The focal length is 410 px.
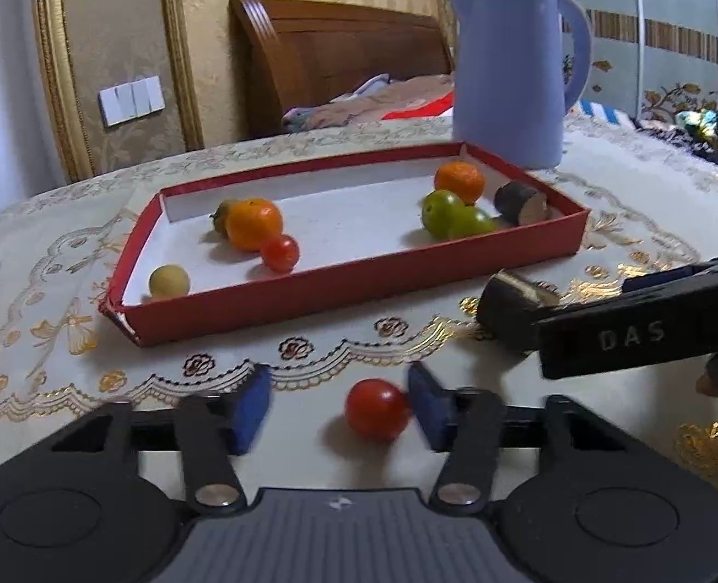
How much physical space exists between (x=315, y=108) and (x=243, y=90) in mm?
248

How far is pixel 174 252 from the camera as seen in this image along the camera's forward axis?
0.318 metres

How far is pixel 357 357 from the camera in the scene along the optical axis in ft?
0.707

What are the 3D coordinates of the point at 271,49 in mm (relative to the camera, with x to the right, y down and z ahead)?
(-266, -754, 1110)

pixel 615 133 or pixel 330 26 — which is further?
pixel 330 26

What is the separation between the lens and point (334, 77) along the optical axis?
4.618ft

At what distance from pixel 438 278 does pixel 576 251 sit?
0.418 feet

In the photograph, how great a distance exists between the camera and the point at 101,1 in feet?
2.107

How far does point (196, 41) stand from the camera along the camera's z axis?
970 millimetres

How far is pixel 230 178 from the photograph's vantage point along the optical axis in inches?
14.58

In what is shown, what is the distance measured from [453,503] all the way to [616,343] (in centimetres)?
10.6

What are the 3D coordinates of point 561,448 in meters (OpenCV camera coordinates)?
(0.041, 0.032, 0.071)

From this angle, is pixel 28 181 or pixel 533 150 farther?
pixel 28 181

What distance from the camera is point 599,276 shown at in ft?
0.862

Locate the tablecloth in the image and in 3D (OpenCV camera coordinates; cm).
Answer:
[40, 294], at (-27.5, 0.6, 27.9)

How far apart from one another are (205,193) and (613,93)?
12.364ft

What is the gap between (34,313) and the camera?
0.256 metres

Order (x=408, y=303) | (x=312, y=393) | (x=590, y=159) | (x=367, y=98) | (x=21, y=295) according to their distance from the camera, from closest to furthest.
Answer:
(x=312, y=393)
(x=408, y=303)
(x=21, y=295)
(x=590, y=159)
(x=367, y=98)
